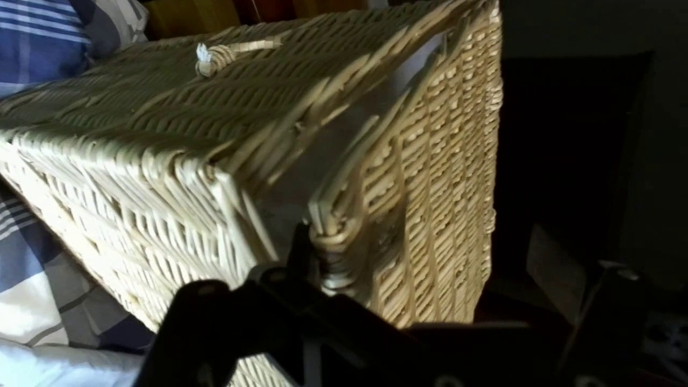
what is distance of the wicker toggle @ [215, 59] to the camera
A) 21.8 inches B) 62.6 inches C) 12.9 inches D) 36.9 inches
-> C
Roughly how far is the wicker toggle @ [215, 59] from the spot at pixel [508, 32] in the actual scene?
A) 69.6 inches B) 7.5 inches C) 33.2 inches D) 15.8 inches
-> A
how far away is the spot at pixel [131, 250] from the camera in this shot
A) 13.2 inches B) 3.1 inches C) 6.4 inches D) 27.5 inches
-> A
How far away does the spot at pixel [166, 207] sit from the point where this was shot?
A) 9.3 inches B) 4.5 inches C) 2.2 inches
-> A
Of the two, the spot at pixel [190, 277] and the spot at pixel [508, 32], which is closest to the camera?
A) the spot at pixel [190, 277] B) the spot at pixel [508, 32]
-> A
